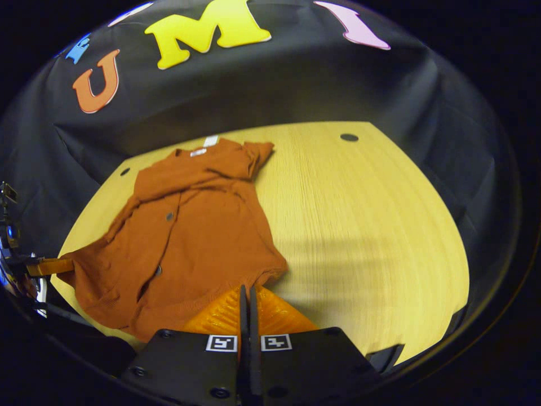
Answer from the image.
Question: What distance separates the point at <240, 195> from the camera? In centimeters, please. Just the number.
Answer: 33.4

Question: Please determine whether the point at <294, 102> is closer to the camera than the point at <311, 186>.
Answer: nope

Question: How far away does the point at <255, 329> sit from the point where this was shot? In centimeters, please. Just the number.
Answer: 7.4

Question: Depth check: which is nearer the camera, the point at <114, 138> or the point at <168, 285>?
Answer: point at <168, 285>

